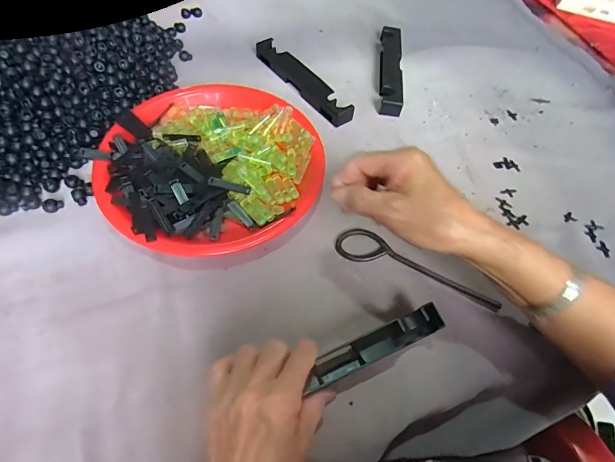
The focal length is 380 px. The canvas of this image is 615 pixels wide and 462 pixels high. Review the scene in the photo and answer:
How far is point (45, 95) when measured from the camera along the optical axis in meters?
0.452

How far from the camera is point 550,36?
68.6cm

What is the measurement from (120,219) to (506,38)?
26.79 inches

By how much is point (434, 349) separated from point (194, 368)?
22.4 centimetres

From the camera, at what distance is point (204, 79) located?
0.571m

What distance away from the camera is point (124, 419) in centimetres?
31.2

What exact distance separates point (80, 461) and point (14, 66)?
1.432ft

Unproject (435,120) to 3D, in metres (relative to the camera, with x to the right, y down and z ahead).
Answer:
(0.183, -0.158, 0.542)

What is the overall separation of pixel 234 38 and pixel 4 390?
56.2cm

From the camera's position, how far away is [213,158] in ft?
1.519

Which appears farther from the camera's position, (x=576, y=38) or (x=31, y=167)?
(x=576, y=38)

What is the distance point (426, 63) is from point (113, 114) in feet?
1.509

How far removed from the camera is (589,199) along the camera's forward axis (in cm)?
47.2

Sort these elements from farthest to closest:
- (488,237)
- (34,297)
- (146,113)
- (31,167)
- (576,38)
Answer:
(576,38) → (146,113) → (31,167) → (34,297) → (488,237)

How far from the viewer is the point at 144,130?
0.467 metres

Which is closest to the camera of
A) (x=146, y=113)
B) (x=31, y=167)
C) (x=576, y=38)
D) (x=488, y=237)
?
(x=488, y=237)

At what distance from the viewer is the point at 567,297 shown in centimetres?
28.0

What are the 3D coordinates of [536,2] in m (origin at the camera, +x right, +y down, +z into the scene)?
(0.461, -0.461, 0.764)

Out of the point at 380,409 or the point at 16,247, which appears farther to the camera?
the point at 16,247

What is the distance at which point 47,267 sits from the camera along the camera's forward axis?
1.281ft

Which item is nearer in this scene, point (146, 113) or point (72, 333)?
point (72, 333)

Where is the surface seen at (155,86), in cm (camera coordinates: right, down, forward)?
(-21.3, -20.2, 52.8)

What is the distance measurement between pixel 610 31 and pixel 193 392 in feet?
2.971
